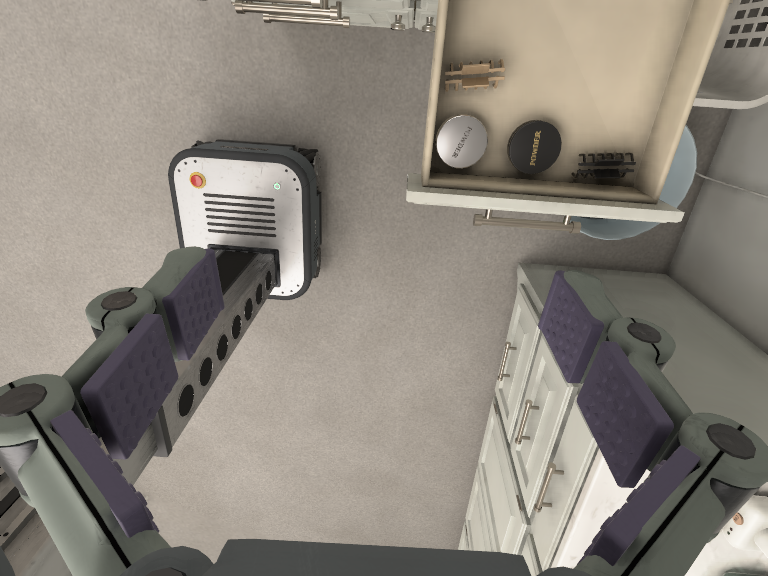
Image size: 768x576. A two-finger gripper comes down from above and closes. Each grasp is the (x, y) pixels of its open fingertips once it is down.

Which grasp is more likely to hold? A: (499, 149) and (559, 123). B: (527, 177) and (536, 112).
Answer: A

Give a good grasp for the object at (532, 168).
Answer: [[500, 145], [564, 136]]

